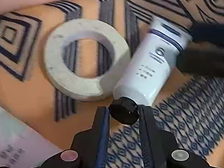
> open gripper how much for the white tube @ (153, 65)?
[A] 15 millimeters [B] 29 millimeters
B
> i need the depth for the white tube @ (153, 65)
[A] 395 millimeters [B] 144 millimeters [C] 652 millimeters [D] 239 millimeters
B
